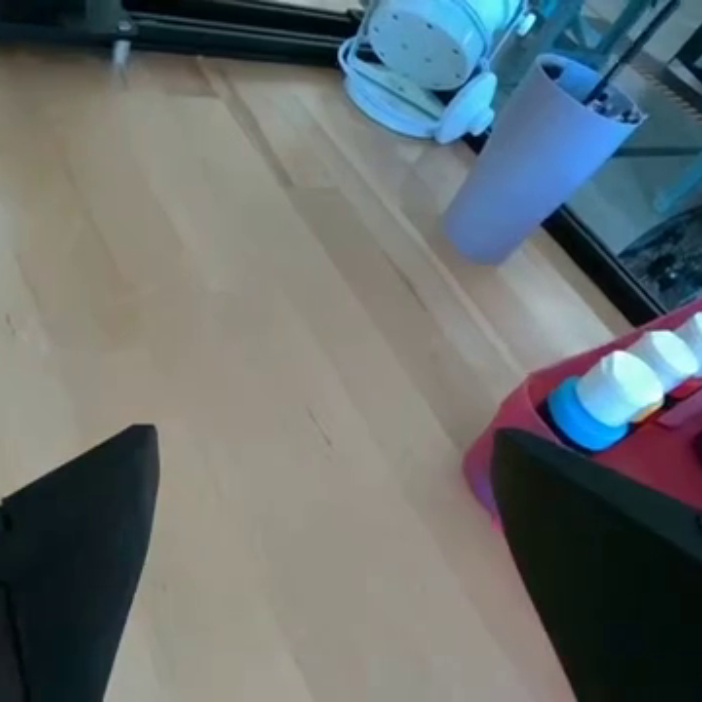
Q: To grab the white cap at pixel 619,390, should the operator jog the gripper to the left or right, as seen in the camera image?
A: right
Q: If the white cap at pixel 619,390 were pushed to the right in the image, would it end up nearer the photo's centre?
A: no
